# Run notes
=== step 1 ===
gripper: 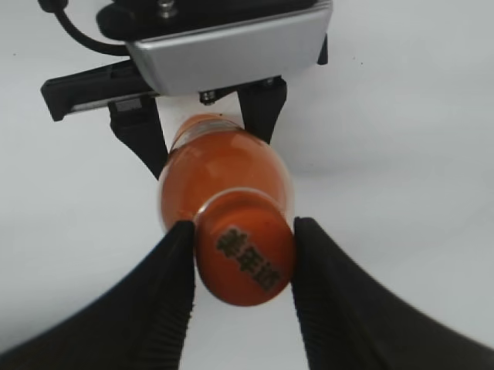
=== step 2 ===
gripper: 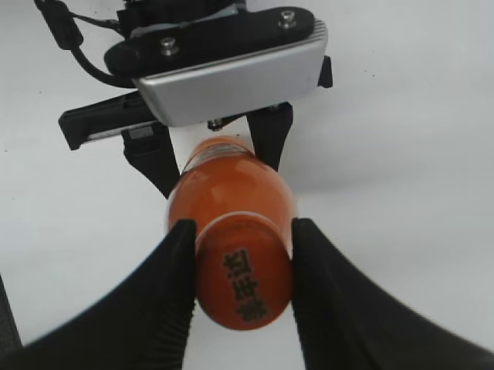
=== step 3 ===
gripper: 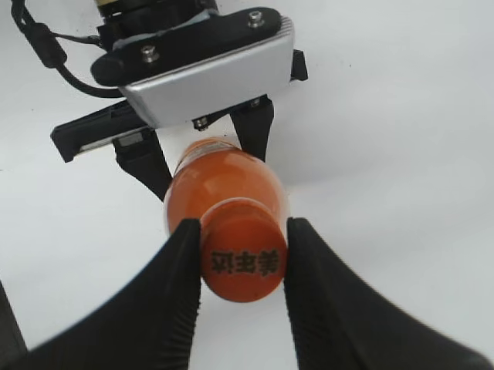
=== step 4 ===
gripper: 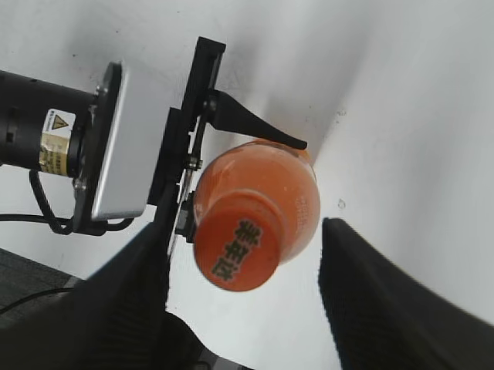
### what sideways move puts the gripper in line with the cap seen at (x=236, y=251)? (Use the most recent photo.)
left: 0.003 m

